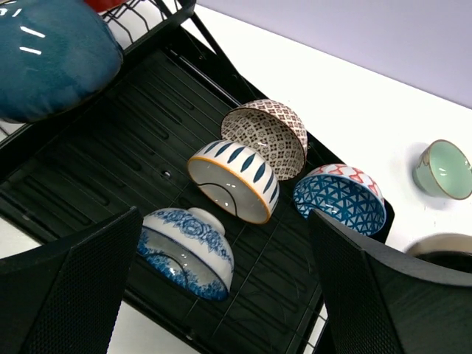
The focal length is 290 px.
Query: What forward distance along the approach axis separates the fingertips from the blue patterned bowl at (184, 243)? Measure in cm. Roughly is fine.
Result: 3
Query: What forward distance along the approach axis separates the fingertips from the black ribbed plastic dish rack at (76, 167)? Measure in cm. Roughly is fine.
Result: 15
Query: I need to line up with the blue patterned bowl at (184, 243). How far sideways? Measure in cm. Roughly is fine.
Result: left by 4
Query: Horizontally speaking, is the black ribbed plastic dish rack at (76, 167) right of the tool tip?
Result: no
